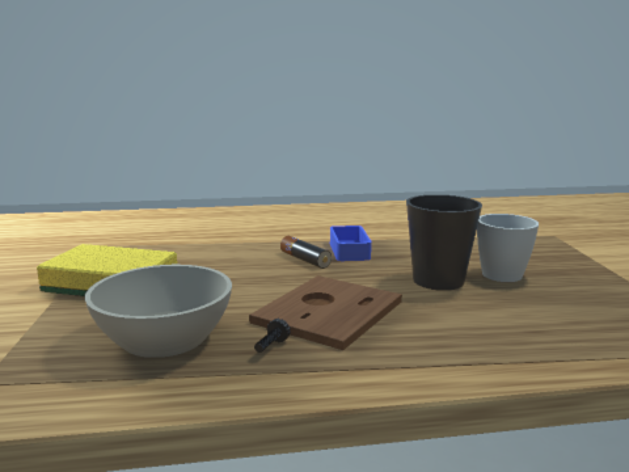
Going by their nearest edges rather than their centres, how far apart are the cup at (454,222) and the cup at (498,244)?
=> 0.9 centimetres
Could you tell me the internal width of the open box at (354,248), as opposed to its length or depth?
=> 3.4 centimetres
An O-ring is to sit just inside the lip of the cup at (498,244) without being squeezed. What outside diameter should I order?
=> 5.6 centimetres
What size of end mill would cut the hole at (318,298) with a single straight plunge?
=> 3.1 centimetres
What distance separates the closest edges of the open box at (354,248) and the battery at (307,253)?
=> 1.8 centimetres
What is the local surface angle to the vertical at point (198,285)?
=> 23 degrees
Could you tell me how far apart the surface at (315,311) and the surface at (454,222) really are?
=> 15.8 centimetres
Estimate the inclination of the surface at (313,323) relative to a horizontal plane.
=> 2 degrees
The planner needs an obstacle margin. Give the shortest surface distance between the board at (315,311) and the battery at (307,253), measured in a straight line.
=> 3.7 centimetres
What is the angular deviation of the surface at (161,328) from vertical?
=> 17 degrees
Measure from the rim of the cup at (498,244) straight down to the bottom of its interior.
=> 5.8 centimetres
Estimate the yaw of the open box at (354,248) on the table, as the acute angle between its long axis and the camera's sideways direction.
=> 84 degrees
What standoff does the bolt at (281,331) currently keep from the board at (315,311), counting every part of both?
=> 1.0 centimetres
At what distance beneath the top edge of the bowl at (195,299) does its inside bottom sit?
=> 3.6 centimetres
